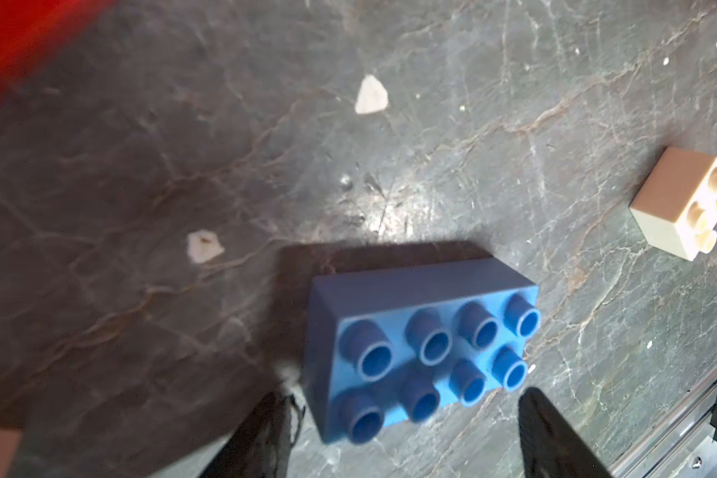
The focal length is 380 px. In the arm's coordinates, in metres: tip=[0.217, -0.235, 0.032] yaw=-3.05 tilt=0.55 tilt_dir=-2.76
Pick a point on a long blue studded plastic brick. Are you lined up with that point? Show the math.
Long blue studded plastic brick: pixel (423, 343)
Spot straight below the gripper: (403, 410)
Gap right in the image ≈ 0.004 m
Gap up in the image ≈ 0.020 m
Image right, in the arm's axes = (cos(yaw), sin(yaw)) = (cos(-3.05), sin(-3.05)) = (-0.996, -0.091)
Image up, in the arm's axes = (-sin(yaw), cos(yaw)) = (0.091, -0.996)
Move = gap right × image right + gap up × image up = 0.004 × (-0.996, -0.091) + 0.020 × (0.091, -0.996) = (-0.002, -0.020) m
New position = tip + move = (0.217, -0.235) + (-0.002, -0.020) = (0.215, -0.255) m
Distance to move = √((-0.002)² + (-0.020)²) = 0.02010 m
Lined up (within 0.02 m)? 0.02010 ≥ 0.02, so no
